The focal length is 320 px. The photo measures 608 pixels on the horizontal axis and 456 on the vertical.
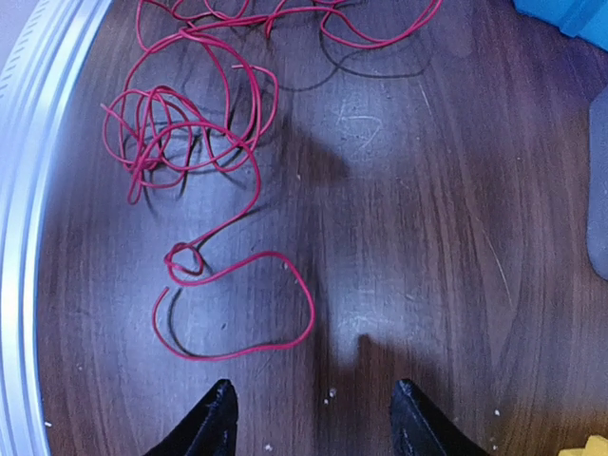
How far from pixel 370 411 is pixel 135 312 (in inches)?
5.05

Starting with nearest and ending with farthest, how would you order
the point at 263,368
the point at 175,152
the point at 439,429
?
1. the point at 439,429
2. the point at 263,368
3. the point at 175,152

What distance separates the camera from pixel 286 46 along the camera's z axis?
0.173 m

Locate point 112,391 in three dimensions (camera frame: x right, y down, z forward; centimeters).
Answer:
(-10.9, 9.2, 13.9)

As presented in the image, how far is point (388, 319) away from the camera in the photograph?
0.143 meters

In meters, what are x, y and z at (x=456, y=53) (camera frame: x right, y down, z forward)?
(0.093, -0.108, 0.169)

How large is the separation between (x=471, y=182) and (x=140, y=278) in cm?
18.0

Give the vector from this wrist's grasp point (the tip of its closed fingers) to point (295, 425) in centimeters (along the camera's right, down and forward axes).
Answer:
(-0.8, 4.1, 4.2)

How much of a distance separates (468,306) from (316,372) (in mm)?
80

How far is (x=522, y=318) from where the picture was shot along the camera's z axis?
0.454 ft

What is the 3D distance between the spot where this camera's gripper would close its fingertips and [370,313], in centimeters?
6.0

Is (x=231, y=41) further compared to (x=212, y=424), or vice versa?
(x=231, y=41)

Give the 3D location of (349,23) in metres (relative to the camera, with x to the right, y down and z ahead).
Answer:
(0.025, -0.128, 0.175)

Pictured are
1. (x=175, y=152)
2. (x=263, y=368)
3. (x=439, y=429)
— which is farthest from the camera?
(x=175, y=152)

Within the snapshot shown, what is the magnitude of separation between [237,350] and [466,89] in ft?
0.623

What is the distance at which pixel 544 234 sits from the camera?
0.478ft

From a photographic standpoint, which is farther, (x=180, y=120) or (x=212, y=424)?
(x=180, y=120)

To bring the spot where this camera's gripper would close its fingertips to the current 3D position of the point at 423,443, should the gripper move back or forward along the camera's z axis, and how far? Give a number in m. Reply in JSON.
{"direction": "back", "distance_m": 0.027}

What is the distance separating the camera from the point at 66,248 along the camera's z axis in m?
0.156

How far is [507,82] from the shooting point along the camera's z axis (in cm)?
16.4

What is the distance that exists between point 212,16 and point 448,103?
0.538 feet

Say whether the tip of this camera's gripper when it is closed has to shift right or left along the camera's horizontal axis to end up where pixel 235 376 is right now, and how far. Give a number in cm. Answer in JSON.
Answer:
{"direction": "left", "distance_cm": 3.7}

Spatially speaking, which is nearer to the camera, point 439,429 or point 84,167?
point 439,429

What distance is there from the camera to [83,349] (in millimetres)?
144

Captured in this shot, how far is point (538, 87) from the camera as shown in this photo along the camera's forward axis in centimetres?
16.3

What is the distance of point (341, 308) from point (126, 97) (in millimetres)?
180

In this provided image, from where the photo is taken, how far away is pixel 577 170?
152 mm
